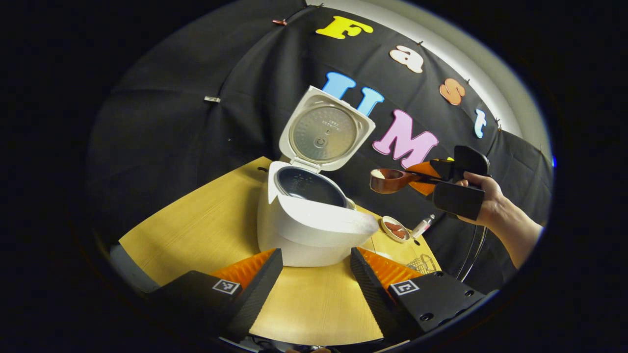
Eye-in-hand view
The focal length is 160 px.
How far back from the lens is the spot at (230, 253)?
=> I'd say 10.5 inches.
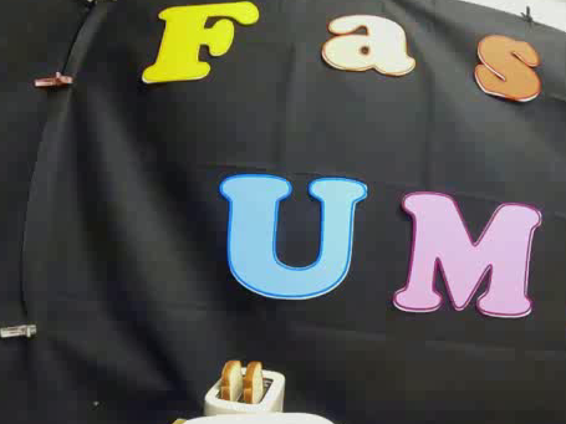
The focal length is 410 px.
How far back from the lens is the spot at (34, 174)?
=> I'd say 34.9 inches.
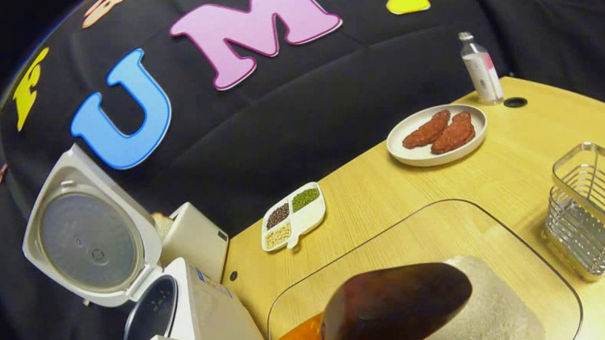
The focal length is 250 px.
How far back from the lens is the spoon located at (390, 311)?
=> I'd say 2.1 inches.
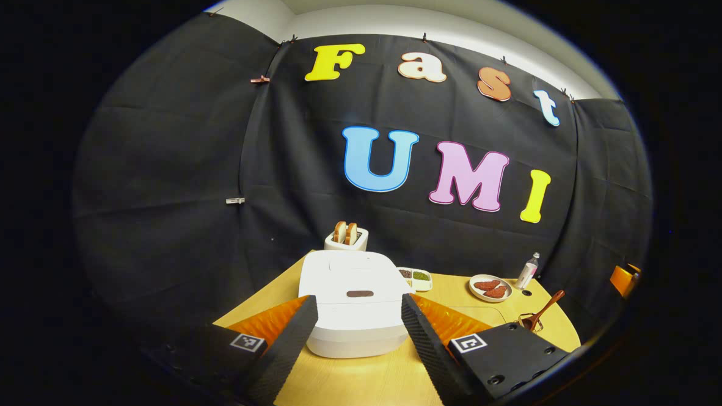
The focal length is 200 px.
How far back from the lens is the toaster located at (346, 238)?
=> I'd say 26.7 inches.
